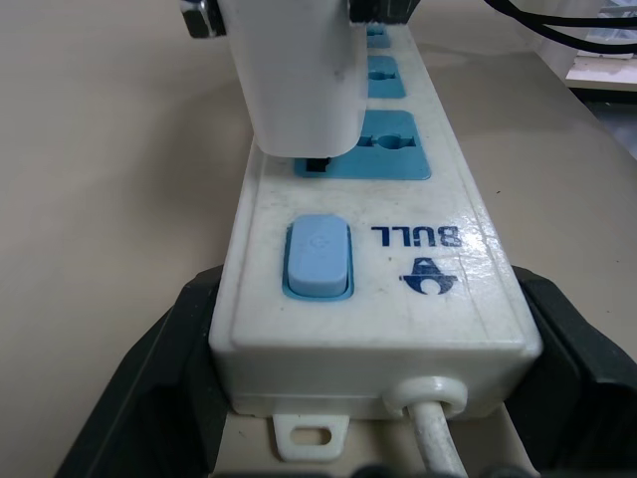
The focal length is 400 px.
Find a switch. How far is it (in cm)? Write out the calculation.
Position in the image: (319, 238)
Opposite edges: (289, 255), (348, 255)
Apparent span = 348 - 289 = 59 px
Physical span ≈ 1.1 cm
Distance = focal length × physical span / apparent span = 400 × 1.1 / 59 = 7.5 cm
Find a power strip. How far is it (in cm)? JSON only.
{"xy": [434, 326], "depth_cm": 6.9}
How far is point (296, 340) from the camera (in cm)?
6.6
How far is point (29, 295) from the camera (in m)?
0.109
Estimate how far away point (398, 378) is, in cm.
7.2
